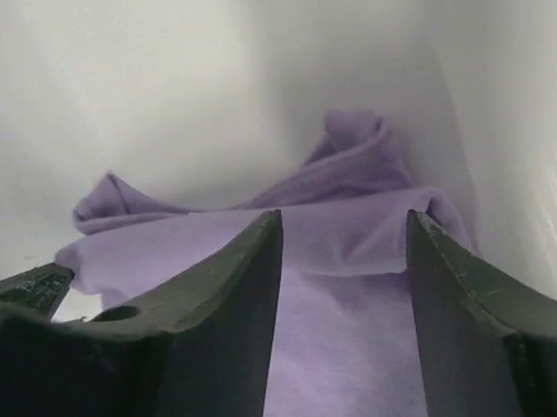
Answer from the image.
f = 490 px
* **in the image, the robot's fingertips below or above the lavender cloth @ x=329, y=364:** above
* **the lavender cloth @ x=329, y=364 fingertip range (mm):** 115
